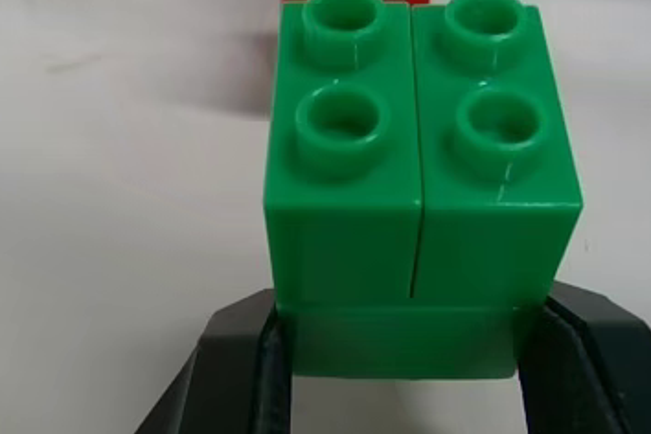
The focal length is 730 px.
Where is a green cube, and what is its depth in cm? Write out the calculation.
Position in the image: (342, 186)
Edge pixels: (269, 146), (416, 146)
Apparent span = 416 - 269 = 147 px
True span ≈ 1.6 cm
Depth = focal length · true span / apparent span = 730 · 1.6 / 147 = 7.9 cm
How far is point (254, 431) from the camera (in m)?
0.067
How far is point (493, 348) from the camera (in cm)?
9.4
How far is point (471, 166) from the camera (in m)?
0.077
